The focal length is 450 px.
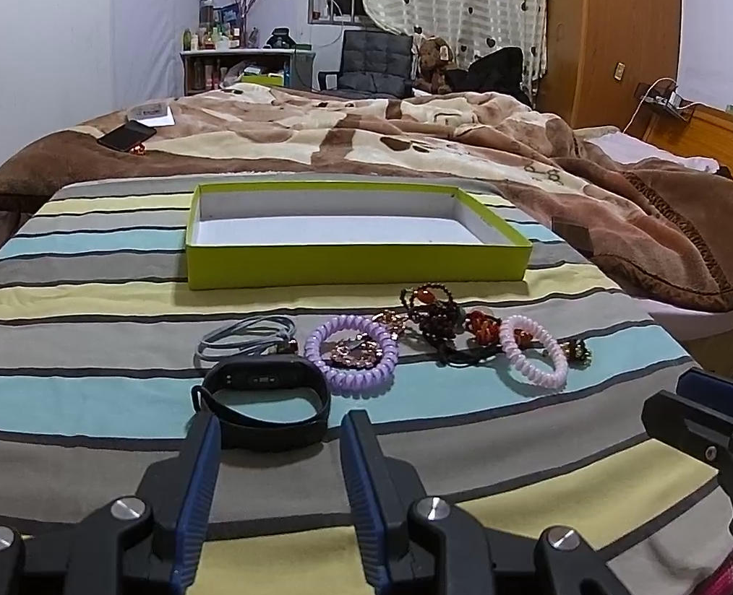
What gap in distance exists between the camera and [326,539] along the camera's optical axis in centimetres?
15.2

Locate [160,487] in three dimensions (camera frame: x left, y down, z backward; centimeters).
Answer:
(4.0, 3.9, -7.7)

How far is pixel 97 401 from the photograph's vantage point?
0.192 m

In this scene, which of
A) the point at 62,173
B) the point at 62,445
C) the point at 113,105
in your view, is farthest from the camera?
the point at 113,105

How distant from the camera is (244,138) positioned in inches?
37.03

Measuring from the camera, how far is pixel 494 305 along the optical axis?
0.335m

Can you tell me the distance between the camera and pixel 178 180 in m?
0.501

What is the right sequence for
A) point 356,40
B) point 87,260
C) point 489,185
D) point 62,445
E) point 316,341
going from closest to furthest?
point 62,445 < point 316,341 < point 87,260 < point 489,185 < point 356,40

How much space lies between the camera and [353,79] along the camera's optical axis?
8.236 ft

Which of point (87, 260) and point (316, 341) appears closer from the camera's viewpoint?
point (316, 341)

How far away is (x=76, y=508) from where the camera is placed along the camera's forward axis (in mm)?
138

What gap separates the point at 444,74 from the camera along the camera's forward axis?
2.354 m

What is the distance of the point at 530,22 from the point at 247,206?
8.727ft

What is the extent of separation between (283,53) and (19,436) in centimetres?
265.5

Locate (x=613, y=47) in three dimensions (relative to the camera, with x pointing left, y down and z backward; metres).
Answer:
(-1.233, -1.155, -1.625)

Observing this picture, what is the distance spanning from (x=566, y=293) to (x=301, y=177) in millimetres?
341

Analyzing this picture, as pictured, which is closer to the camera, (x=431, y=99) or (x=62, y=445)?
(x=62, y=445)

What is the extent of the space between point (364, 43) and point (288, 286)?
262.4 cm

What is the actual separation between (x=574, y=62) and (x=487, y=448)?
222.9 centimetres

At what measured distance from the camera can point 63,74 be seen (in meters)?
1.401

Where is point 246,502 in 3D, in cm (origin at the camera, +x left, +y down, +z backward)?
(4.6, 8.3, -16.2)

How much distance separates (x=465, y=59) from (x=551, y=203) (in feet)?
6.876

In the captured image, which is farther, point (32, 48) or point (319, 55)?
point (319, 55)
